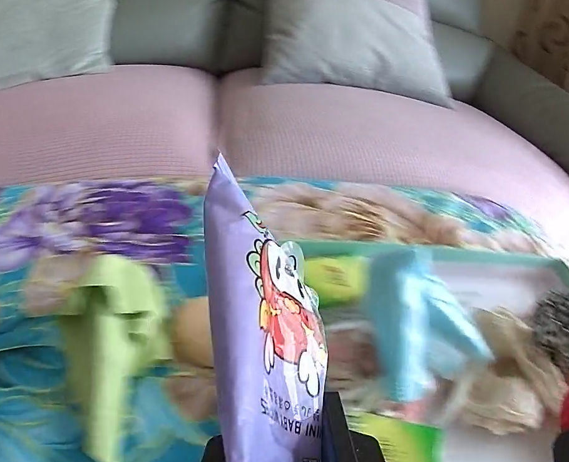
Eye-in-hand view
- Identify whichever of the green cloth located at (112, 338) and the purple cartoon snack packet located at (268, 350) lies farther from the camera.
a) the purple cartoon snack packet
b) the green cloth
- b
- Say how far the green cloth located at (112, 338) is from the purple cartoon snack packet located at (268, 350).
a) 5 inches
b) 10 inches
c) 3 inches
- a
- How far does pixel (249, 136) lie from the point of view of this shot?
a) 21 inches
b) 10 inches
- a
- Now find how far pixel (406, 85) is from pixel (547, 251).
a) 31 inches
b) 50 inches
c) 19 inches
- c
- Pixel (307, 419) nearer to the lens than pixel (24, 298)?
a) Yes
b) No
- a
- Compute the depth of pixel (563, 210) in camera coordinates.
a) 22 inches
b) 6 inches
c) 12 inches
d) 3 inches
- a
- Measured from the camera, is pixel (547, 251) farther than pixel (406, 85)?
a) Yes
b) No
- b
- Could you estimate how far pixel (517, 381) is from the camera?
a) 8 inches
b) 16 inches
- a
